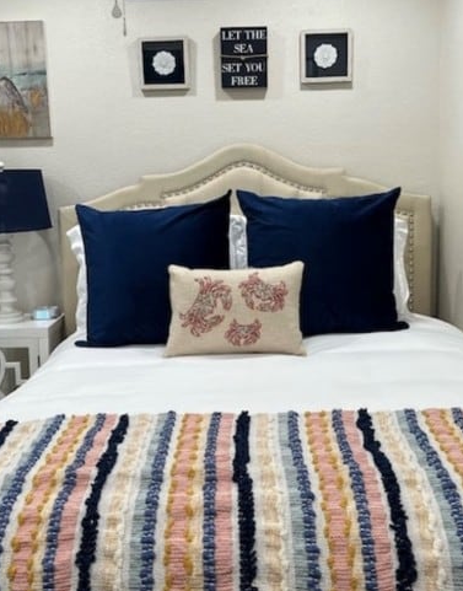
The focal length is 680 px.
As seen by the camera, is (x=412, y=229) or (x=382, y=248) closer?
(x=382, y=248)

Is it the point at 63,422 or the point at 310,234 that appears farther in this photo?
the point at 310,234

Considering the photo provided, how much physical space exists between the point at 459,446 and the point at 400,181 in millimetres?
1866

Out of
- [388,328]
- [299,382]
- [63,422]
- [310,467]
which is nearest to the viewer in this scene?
[310,467]

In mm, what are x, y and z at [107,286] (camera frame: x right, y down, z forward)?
(-454, -33, 2492)

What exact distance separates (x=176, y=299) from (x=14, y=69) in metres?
1.49

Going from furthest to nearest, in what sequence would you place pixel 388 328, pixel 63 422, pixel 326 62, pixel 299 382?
pixel 326 62, pixel 388 328, pixel 299 382, pixel 63 422

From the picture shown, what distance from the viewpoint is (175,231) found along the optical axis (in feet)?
8.33

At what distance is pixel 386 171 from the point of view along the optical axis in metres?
3.11

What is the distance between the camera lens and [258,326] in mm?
2306

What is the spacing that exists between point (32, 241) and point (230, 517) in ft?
7.42

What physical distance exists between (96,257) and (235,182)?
2.58 feet

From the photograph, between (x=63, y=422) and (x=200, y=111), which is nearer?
(x=63, y=422)

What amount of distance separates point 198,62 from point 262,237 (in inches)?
39.0

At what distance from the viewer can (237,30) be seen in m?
3.00

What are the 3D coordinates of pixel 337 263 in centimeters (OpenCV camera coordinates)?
(39, -12, 250)

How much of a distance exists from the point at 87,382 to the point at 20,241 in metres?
1.39

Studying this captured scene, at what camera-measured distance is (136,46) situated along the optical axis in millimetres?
3053

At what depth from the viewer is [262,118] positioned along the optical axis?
3080 mm

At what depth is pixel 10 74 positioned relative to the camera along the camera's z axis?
3.08m

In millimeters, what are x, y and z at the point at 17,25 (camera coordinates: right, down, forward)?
(-963, -1218, 3035)

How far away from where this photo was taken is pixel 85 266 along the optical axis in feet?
8.65

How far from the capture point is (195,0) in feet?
9.86
